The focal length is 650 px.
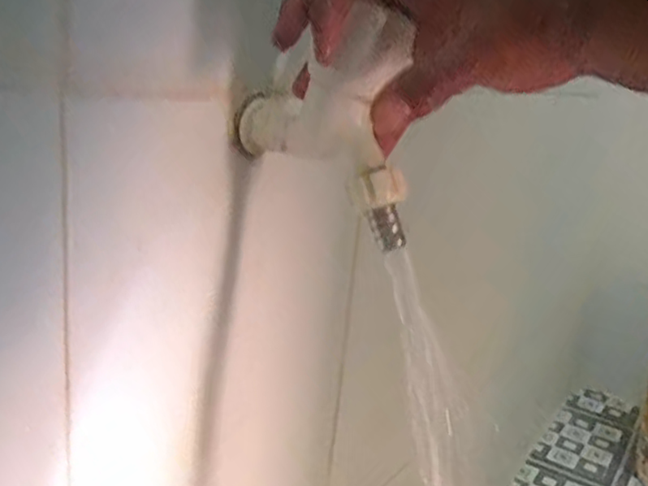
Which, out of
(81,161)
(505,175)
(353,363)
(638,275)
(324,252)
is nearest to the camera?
(81,161)

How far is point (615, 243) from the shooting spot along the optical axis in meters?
1.313

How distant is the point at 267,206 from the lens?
1.296 feet

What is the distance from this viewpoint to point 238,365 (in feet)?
1.359

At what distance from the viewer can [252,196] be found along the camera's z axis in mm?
378

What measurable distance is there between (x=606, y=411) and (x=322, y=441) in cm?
106.8

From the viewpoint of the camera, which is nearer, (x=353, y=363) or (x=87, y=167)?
(x=87, y=167)

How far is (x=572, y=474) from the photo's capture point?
118.7 cm

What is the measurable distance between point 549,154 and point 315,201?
2.816ft

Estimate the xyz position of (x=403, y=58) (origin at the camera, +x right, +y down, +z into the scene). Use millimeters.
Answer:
(37, -85, 302)

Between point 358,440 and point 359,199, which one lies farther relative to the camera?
point 358,440

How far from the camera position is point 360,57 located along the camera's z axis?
0.295m

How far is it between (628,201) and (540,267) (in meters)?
0.248

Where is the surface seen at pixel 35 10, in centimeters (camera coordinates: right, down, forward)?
(-9.9, -8.0, 22.4)

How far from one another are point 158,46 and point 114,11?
0.093 feet

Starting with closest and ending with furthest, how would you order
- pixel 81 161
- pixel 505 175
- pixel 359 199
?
1. pixel 81 161
2. pixel 359 199
3. pixel 505 175

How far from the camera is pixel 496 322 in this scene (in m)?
1.217

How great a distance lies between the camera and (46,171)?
1.127 ft

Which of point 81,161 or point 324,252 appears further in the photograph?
point 324,252

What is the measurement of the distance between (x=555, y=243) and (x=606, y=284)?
0.605 feet

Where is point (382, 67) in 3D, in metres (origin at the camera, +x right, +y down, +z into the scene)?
(0.027, -0.081, 0.300)

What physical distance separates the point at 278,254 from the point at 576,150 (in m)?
0.943

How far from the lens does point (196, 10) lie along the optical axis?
31.3 cm
